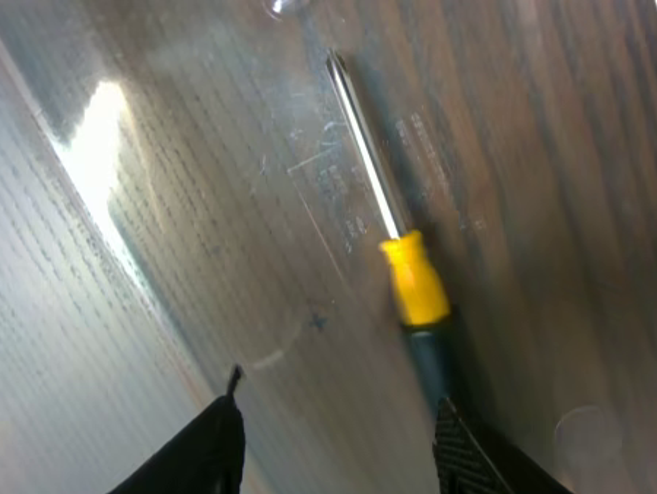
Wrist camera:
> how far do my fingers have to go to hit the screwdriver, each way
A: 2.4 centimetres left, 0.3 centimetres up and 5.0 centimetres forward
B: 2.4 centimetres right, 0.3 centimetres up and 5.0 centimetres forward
B
